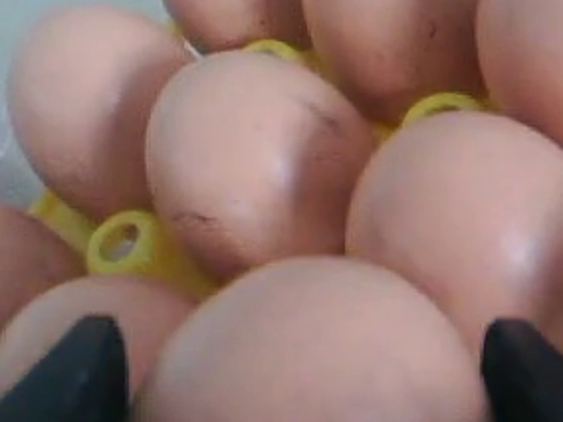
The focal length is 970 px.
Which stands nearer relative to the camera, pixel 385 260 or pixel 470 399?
pixel 470 399

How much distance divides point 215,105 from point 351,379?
0.085 meters

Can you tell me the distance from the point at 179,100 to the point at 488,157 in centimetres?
6.0

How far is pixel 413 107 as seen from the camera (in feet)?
0.627

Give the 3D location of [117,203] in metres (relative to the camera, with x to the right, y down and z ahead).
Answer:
(-0.034, -0.002, 0.202)

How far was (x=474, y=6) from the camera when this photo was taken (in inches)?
7.19

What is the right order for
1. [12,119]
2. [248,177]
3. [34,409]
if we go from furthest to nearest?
[12,119] > [248,177] > [34,409]

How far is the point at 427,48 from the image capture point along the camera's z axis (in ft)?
0.603

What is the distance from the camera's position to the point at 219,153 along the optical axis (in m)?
0.167

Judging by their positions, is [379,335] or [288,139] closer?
[379,335]

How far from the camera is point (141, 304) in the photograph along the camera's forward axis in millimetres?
155

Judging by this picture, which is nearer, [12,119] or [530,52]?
[530,52]

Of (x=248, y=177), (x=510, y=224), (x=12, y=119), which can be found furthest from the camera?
(x=12, y=119)

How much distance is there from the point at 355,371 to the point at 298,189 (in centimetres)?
7.7

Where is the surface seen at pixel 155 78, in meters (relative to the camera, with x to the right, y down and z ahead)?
(-0.026, -0.027, 0.201)

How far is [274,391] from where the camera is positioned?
0.305 ft

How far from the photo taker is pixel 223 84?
0.171 metres

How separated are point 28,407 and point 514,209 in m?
0.073

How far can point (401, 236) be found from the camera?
5.65 inches

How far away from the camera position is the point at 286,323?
0.098 metres

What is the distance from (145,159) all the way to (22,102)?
37 millimetres

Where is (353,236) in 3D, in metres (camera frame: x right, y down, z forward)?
(0.011, 0.004, 0.152)

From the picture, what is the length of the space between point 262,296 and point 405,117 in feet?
0.281
